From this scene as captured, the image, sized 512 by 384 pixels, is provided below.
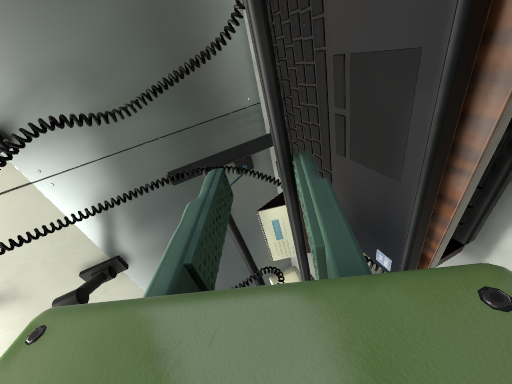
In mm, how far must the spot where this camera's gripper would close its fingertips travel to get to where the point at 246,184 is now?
611

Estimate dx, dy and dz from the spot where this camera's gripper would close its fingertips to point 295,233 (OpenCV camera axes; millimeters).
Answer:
(24, 45, 7)

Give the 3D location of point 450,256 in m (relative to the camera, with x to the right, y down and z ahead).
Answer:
(0.216, 0.072, 0.243)

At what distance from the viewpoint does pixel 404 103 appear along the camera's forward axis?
14.1 cm

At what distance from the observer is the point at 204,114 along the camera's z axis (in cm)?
58.6

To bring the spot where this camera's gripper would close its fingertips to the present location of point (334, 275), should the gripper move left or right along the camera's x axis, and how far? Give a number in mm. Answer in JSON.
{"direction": "right", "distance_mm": 17}

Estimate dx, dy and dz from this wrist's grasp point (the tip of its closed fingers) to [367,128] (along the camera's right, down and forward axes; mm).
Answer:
(87, -35, 32)

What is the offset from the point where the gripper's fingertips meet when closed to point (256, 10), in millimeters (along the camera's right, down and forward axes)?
(-4, -54, -61)

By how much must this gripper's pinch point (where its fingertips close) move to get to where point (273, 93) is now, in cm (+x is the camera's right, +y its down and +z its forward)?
(0.4, -2.9, -4.4)

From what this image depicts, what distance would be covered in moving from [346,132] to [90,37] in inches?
20.89

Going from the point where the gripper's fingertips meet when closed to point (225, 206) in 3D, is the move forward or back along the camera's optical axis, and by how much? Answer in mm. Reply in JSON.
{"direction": "back", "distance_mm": 23}

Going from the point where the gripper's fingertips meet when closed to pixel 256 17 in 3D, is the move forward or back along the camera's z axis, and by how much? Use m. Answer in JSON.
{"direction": "back", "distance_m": 0.060}

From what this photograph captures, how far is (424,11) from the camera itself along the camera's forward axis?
112 millimetres

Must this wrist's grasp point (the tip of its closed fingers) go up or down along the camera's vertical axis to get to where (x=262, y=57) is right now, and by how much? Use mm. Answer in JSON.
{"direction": "up", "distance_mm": 41}

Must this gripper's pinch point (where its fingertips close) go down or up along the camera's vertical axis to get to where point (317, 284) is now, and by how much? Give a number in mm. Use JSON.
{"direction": "down", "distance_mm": 36}

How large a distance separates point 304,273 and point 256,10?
6.68 inches

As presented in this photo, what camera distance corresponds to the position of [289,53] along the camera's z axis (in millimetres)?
233

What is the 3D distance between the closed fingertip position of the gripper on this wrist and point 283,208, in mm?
491

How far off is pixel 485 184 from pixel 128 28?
617mm

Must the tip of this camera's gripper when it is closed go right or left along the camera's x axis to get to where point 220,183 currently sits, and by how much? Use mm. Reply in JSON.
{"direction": "left", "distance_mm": 23}
